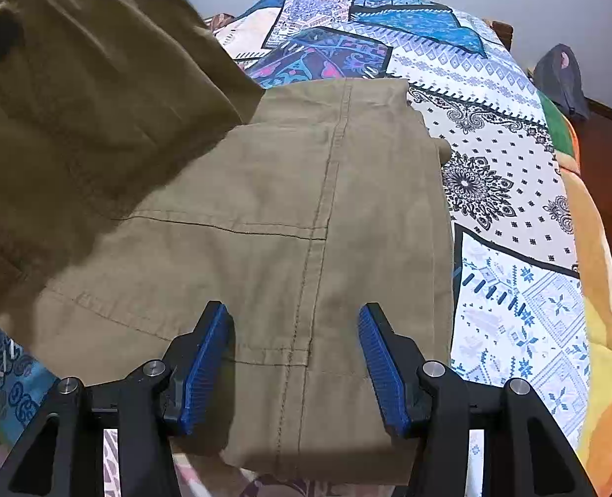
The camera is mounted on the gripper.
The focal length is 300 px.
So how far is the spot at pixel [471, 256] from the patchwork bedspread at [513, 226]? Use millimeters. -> 68 mm
